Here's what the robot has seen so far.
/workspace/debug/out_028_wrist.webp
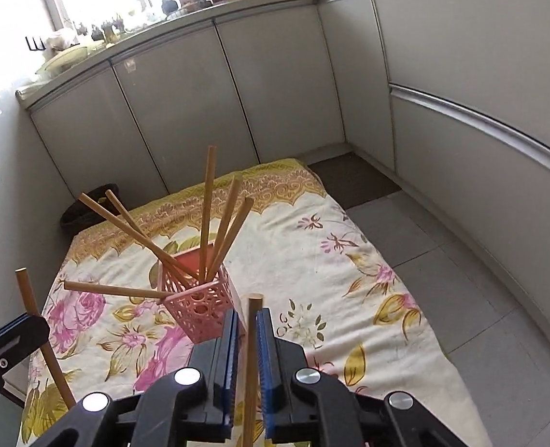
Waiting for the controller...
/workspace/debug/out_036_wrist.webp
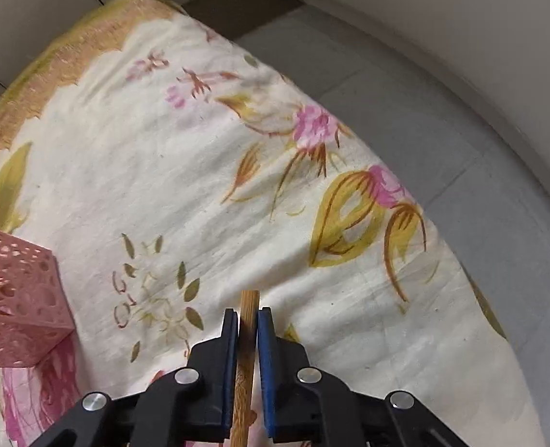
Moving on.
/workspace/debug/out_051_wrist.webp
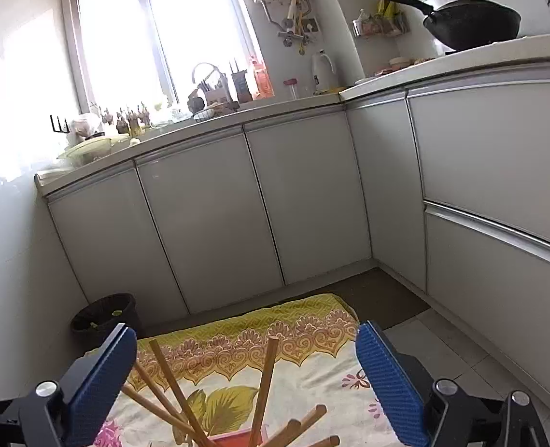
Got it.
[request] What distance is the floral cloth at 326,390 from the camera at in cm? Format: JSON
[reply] {"estimate_cm": 38.8}
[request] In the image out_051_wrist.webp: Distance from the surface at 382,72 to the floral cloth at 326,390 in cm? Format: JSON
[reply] {"estimate_cm": 135.0}
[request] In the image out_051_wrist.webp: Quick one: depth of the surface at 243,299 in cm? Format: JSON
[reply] {"estimate_cm": 116.2}
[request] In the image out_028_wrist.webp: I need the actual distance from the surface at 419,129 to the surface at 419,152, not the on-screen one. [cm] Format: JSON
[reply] {"estimate_cm": 7.7}
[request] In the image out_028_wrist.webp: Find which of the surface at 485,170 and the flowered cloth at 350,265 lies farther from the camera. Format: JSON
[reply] {"estimate": "surface at 485,170"}
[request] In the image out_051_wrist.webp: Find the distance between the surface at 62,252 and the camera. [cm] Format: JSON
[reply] {"estimate_cm": 93.1}
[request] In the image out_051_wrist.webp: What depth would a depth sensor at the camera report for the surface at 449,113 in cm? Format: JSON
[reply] {"estimate_cm": 58.3}
